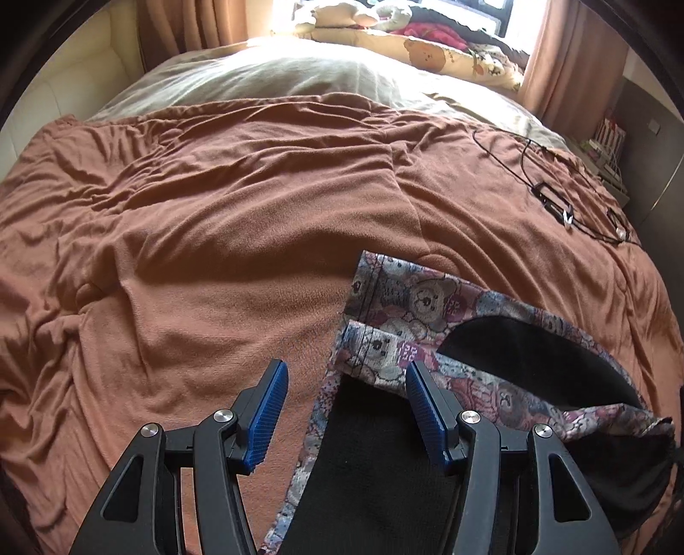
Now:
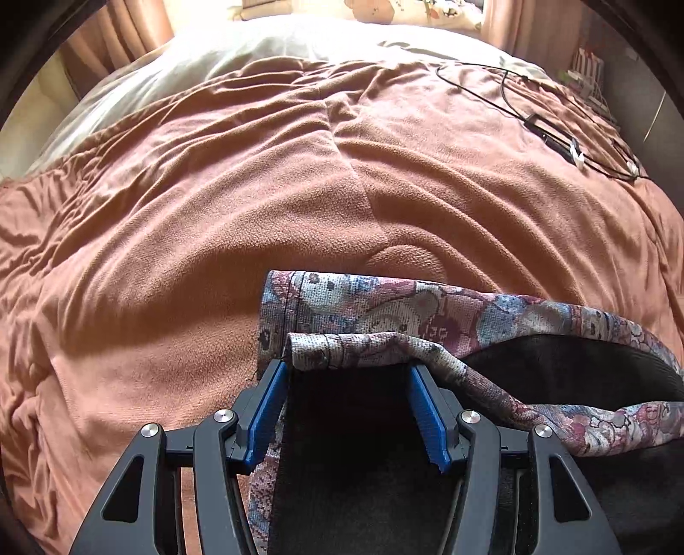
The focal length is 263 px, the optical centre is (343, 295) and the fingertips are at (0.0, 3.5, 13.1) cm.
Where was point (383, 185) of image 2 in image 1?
[430, 217]
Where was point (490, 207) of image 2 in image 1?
[492, 243]
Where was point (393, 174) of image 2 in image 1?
[436, 212]
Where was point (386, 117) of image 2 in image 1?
[433, 169]
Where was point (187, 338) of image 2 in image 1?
[287, 283]
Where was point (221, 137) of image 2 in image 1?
[314, 153]
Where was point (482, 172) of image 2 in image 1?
[491, 221]
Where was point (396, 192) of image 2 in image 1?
[438, 224]
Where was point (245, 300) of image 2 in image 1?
[338, 266]
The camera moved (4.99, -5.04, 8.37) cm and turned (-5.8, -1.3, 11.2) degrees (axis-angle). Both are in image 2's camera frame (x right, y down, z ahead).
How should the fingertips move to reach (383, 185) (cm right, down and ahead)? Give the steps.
In image 1: (430, 217)
Lens distortion: too large to triangulate
Estimated depth ≈ 15.5 cm
Right of the camera ≈ 2.5 cm
Down from the camera ≈ -7.0 cm
From the fingertips = (right, down, depth) - fingertips = (2.5, -7.0, 15.5) - (0.0, 3.5, 13.1) = (2.5, -10.5, 2.4) cm
If I closed now, would that point be between the fingertips? no
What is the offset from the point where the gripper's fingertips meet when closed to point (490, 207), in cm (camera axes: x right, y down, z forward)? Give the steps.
In image 1: (492, 243)
Lens distortion: too large to triangulate
Estimated depth ≈ 14.3 cm
Right of the camera ≈ 9.4 cm
Down from the camera ≈ -5.7 cm
From the fingertips = (right, down, depth) - fingertips = (9.4, -5.7, 14.3) - (0.0, 3.5, 13.1) = (9.4, -9.2, 1.2) cm
If I closed now, would that point be between the fingertips? no
